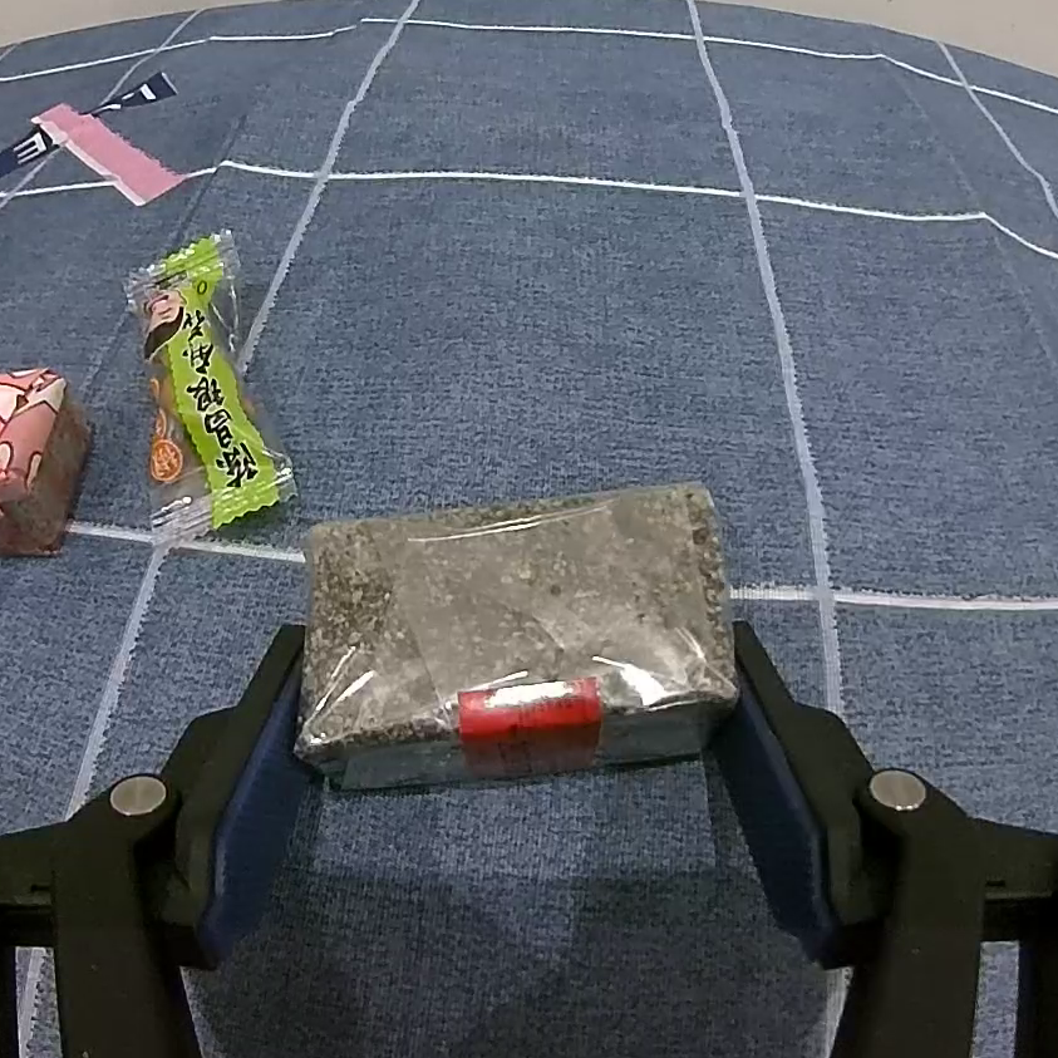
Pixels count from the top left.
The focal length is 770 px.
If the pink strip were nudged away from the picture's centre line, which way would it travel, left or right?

Left

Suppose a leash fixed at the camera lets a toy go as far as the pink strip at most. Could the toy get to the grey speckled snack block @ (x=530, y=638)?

Yes

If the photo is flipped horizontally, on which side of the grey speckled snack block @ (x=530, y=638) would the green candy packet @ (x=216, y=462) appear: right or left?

Right

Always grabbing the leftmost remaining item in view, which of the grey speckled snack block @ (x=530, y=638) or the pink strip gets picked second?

The grey speckled snack block

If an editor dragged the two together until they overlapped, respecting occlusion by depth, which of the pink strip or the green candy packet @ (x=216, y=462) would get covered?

The pink strip

